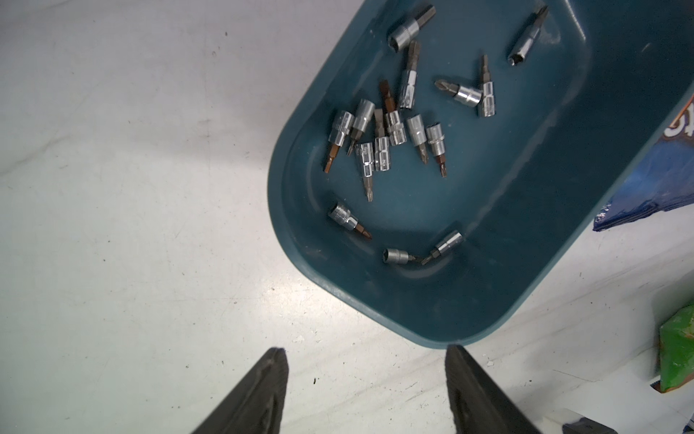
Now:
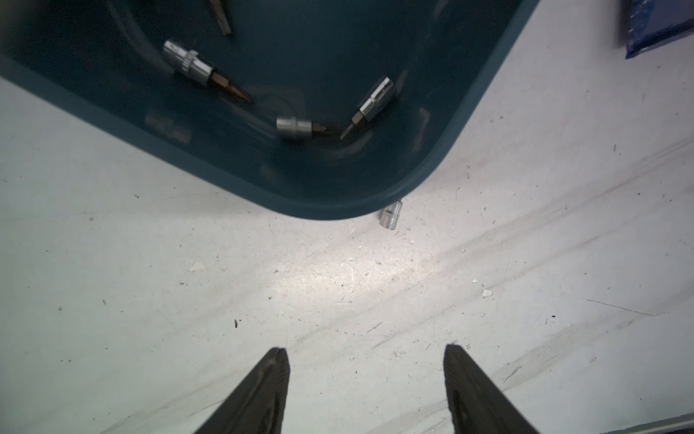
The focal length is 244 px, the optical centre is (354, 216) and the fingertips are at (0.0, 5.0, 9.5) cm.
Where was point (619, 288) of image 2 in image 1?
[574, 363]
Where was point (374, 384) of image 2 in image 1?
[401, 429]
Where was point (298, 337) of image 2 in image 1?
[356, 392]
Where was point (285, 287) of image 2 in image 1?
[356, 355]
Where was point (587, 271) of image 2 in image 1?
[555, 351]
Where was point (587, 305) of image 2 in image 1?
[552, 373]
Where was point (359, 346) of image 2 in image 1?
[397, 399]
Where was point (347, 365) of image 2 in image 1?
[385, 414]
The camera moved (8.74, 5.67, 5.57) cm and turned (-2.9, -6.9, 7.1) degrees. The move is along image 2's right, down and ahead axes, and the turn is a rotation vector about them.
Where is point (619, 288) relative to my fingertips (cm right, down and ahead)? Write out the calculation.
Match in image 1: (574, 363)
Lens distortion: small, but non-square pixels can throw off triangulation
Estimated depth ≈ 20.7 cm
Right of the camera ≈ 22.6 cm
Down from the camera ≈ 5.8 cm
From the fingertips = (right, down, depth) - fingertips = (22.6, 5.8, 20.7) - (0.0, 5.0, 9.5) = (22.6, 0.8, 11.2) cm
Would the fingertips close on that exact spot? no
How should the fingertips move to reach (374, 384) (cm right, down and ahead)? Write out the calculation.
Match in image 1: (401, 429)
Lens distortion: small
Corrected for the turn = (401, 429) rotated by (2.9, 6.9, -7.1) degrees = (455, 406)
Parallax in x = 455 - 374 = 81 px
Pixels from centre = 455 - 354 = 101 px
Depth = (focal length * move right - pixels from centre * move ahead) / parallax = (244 * 8.74 - 101 * 5.57) / 81 = (2132.56 - 562.57) / 81 = 1569.99 / 81 = 19.4 cm
Right of the camera ≈ 1.6 cm
Down from the camera ≈ 12.6 cm
From the fingertips = (right, down, depth) - fingertips = (1.6, 12.6, 19.4) - (0.0, 5.0, 9.5) = (1.6, 7.6, 9.9) cm
Would the fingertips close on that exact spot? no
